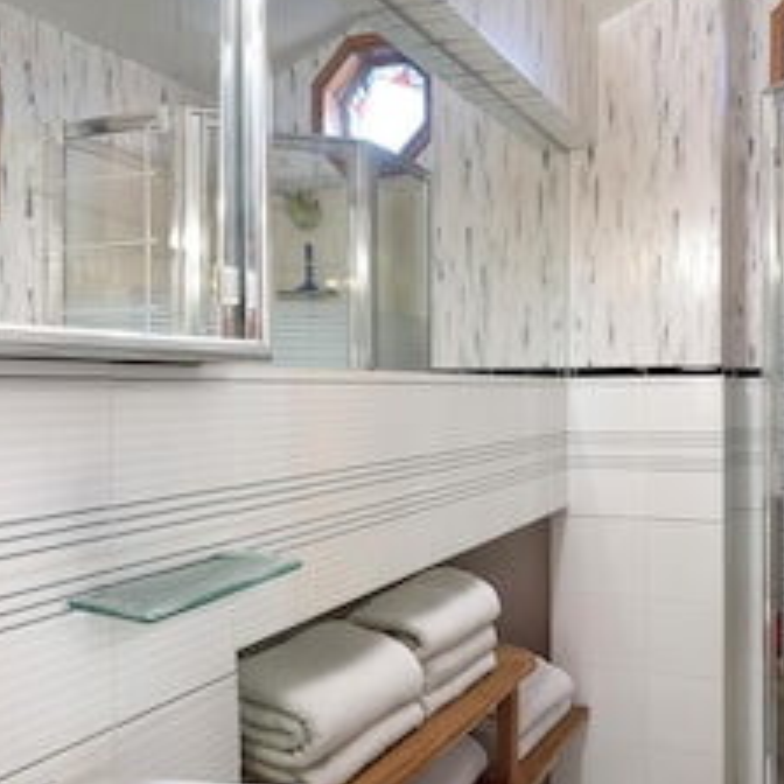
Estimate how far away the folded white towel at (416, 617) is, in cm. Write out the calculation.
Edges: (349, 617), (500, 605)
Actual size ~ 30.7 cm
Size in the image = sqrt((500 - 349)**2 + (617 - 605)**2) = 151 px
Focal length ~ 910 px
Distance = focal length * actual size / size in the image = 910 * 30.7 / 151 = 185.0 cm
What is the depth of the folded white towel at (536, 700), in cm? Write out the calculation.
Edges: (564, 669), (488, 755)
Actual size ~ 29.3 cm
Size in the image = sqrt((564 - 488)**2 + (755 - 669)**2) = 115 px
Distance = focal length * actual size / size in the image = 910 * 29.3 / 115 = 231.9 cm
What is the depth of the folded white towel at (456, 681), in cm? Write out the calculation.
Edges: (425, 707), (497, 653)
Actual size ~ 18.4 cm
Size in the image = sqrt((497 - 425)**2 + (707 - 653)**2) = 90 px
Distance = focal length * actual size / size in the image = 910 * 18.4 / 90 = 186.0 cm
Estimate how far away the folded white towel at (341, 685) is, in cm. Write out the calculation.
Edges: (242, 744), (417, 659)
Actual size ~ 30.8 cm
Size in the image = sqrt((417 - 242)**2 + (744 - 659)**2) = 195 px
Distance = focal length * actual size / size in the image = 910 * 30.8 / 195 = 143.7 cm
